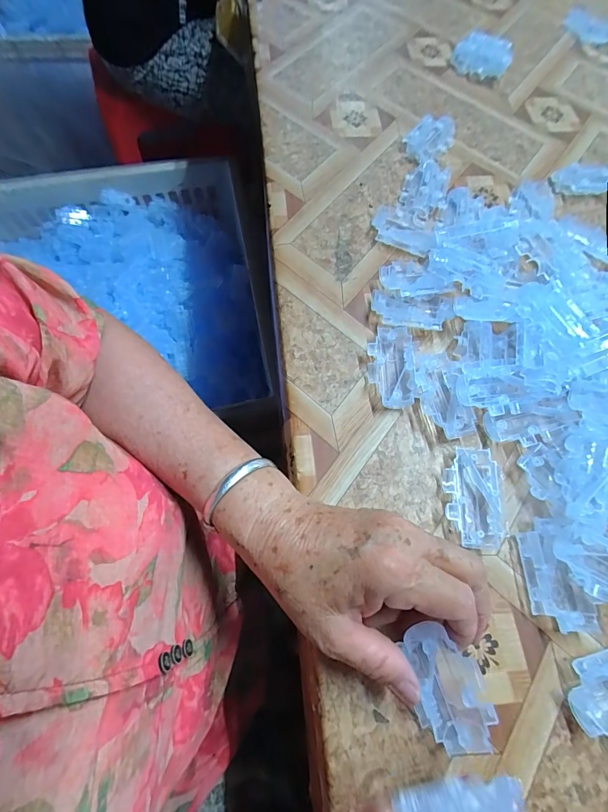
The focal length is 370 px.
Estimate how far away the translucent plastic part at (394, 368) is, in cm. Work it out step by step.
Edges: (389, 327), (393, 409)
True span ~ 6.7 cm
Span in the image = sqrt((393 - 389)**2 + (409 - 327)**2) = 82 px
Distance from the camera = focal length * true span / span in the image = 370 * 6.7 / 82 = 30.2 cm
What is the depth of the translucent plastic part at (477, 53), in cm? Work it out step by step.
Edges: (450, 57), (512, 56)
True span ~ 7.4 cm
Span in the image = sqrt((512 - 450)**2 + (57 - 56)**2) = 62 px
Distance from the camera = focal length * true span / span in the image = 370 * 7.4 / 62 = 44.2 cm
